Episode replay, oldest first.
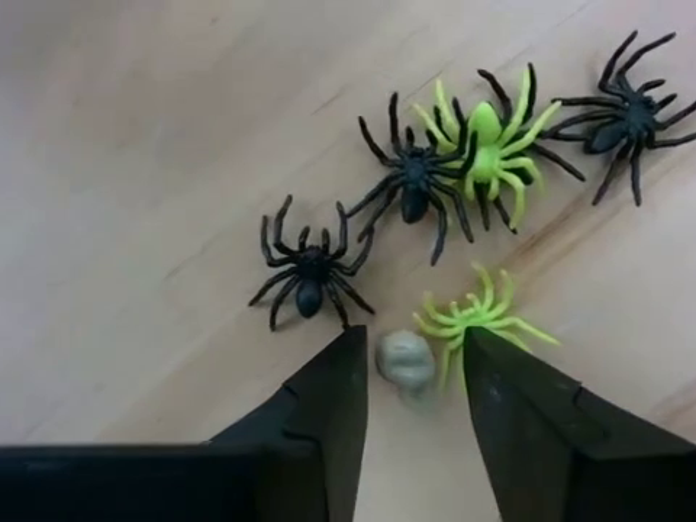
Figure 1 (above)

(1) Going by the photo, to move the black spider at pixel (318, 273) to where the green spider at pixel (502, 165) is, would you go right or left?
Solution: right
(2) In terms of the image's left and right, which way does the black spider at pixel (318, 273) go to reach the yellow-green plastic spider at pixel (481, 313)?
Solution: right
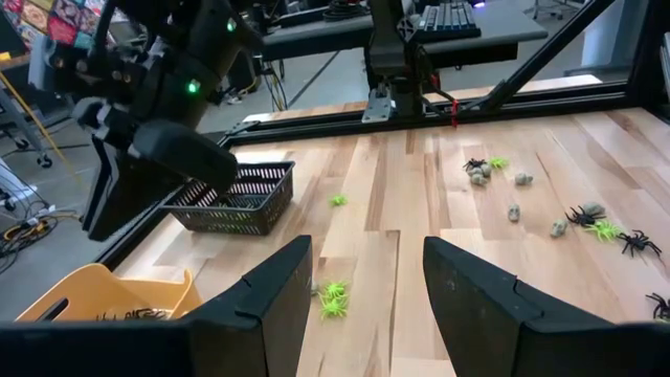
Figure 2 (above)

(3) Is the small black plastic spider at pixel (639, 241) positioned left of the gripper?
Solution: no
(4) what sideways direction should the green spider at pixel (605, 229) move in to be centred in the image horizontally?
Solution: left
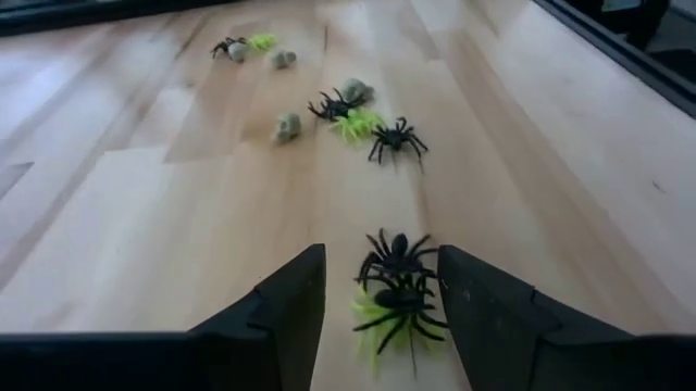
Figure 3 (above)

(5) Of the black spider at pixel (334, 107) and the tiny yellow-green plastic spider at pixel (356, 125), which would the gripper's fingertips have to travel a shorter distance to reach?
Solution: tiny yellow-green plastic spider
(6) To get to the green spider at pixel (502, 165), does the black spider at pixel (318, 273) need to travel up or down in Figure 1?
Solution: up
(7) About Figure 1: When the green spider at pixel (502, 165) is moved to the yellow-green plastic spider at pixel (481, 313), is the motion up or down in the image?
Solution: down
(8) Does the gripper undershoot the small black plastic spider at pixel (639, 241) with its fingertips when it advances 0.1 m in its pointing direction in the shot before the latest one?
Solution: yes
